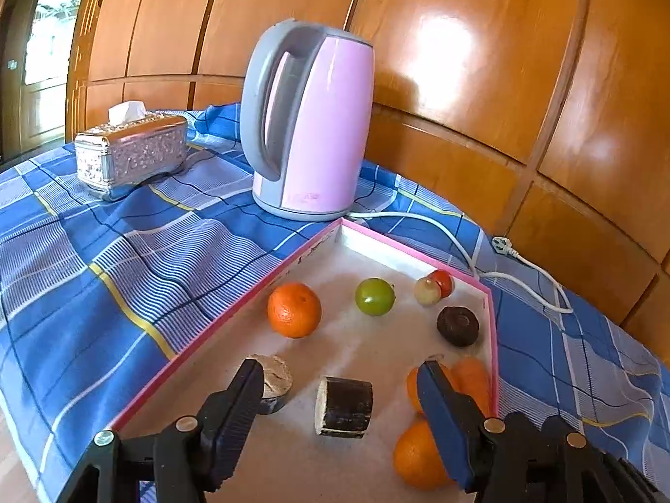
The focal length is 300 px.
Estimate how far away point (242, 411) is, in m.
0.09
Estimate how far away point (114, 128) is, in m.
0.28
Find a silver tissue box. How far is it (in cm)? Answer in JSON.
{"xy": [130, 155], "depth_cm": 31.2}
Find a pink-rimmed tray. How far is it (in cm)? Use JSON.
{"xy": [225, 321], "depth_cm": 17.6}
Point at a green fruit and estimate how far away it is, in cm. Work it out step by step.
Location: (375, 297)
Opposite edges: (356, 287), (393, 306)
Size in pixels = √((393 - 356)² + (306 - 287)²) = 42 px
Actual size ≈ 3.4 cm
Distance = focal length × actual size / size in pixels = 300 × 3.4 / 42 = 24.3 cm
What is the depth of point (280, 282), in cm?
23.1
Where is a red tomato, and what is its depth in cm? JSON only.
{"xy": [442, 282], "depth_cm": 29.3}
